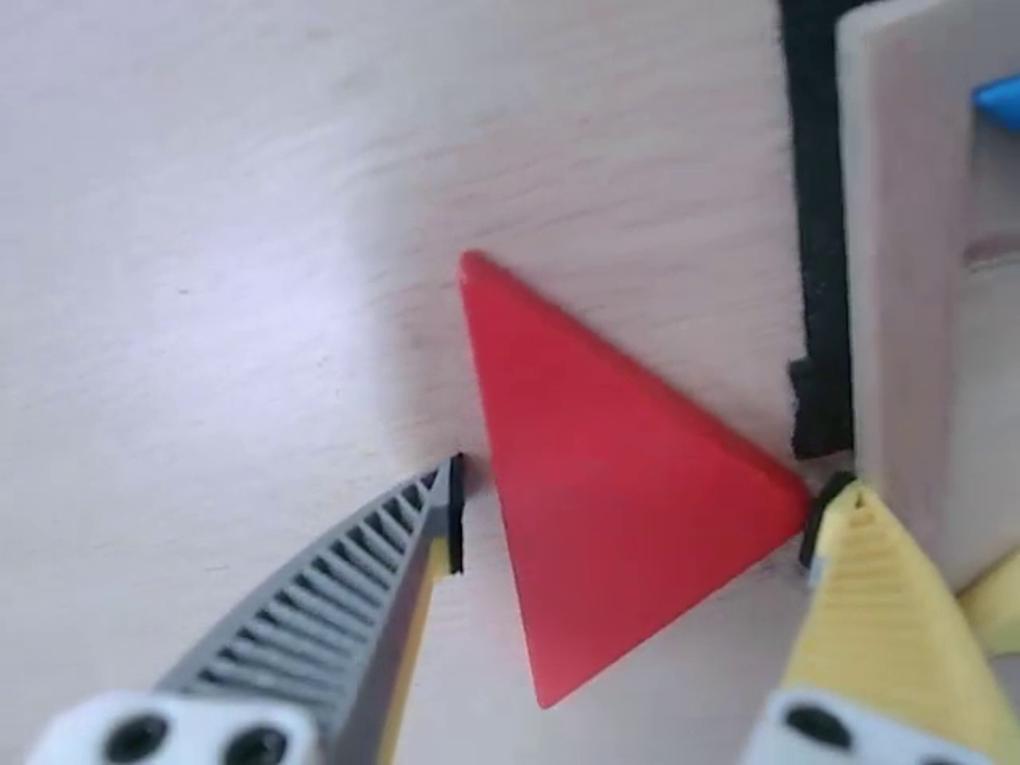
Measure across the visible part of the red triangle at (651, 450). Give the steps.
Actual size ≈ 3.8 cm
Endpoints: (495, 482), (737, 433)
Size in the image = √((737 - 495)² + (482 - 433)²) = 247 px
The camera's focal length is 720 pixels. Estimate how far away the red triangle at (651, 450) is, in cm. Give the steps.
Depth = focal length × actual size / size in the image = 720 × 3.8 / 247 = 11.1 cm
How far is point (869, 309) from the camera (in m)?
0.093
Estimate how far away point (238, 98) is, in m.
0.083
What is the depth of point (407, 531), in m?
0.106
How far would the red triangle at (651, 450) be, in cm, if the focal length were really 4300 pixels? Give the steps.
Depth = focal length × actual size / size in the image = 4300 × 3.8 / 247 = 66.2 cm
